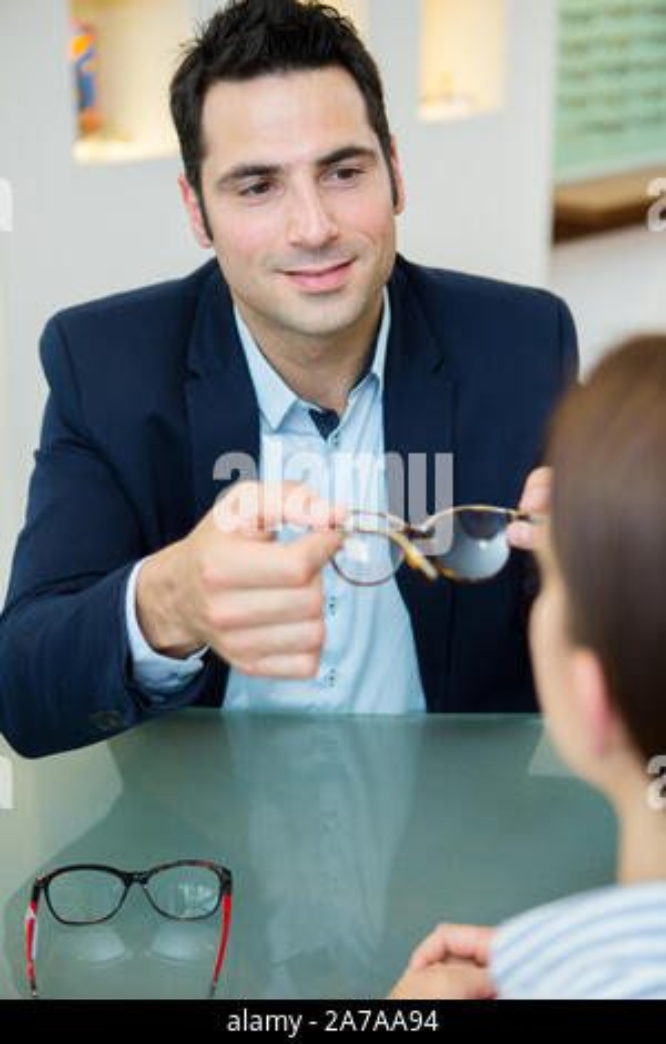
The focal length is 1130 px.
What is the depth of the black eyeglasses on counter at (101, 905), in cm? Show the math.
Endpoints: (24, 925), (230, 925)
Real span ≈ 20.3 cm
Apparent span = 230 − 24 = 206 px
Distance from the camera = focal length × real span ÷ apparent span = 1130 × 20.3 ÷ 206 = 111.4 cm
